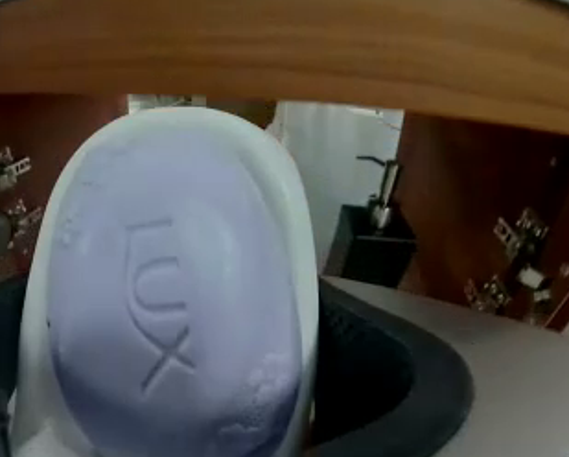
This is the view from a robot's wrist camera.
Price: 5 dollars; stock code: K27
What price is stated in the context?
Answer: The stated price is 5 dollars.
the point at x=96, y=61 further than 5.3 centimetres from cam
Reply YES or NO.
Answer: YES
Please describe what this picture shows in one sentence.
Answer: The picture shows a pale purple bar of soap marked "LUX" in a white holder in the foreground, with black parts beside it, a black pump dispenser behind it, and reddish-brown wooden panels with metal hinges in the background.
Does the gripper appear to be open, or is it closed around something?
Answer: The gripper appears to be closed around the white holder.
Depth check: which is nearer the camera, the point at x=354, y=148 or the point at x=83, y=59?
Answer: The point at x=83, y=59
What depth would a depth sensor at the camera report for the point at x=192, y=41? Round it. Spell it out.
Answer: Eleven centimetres
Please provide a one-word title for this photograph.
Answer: Soap
Report the depth value at the point @ x=288, y=45. Round it. Spell it out.
Answer: Twelve centimetres
